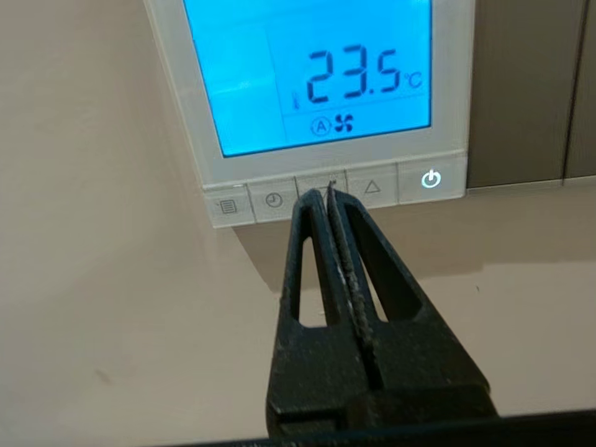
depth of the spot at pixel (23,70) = 12.4 centimeters
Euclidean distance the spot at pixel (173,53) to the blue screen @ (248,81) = 2.1 centimeters
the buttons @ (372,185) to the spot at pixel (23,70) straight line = 11.7 centimeters
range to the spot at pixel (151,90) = 12.7 centimeters
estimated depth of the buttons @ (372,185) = 12.4 centimeters
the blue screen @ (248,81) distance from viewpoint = 11.1 centimeters
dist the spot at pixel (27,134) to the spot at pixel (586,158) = 17.7 centimeters
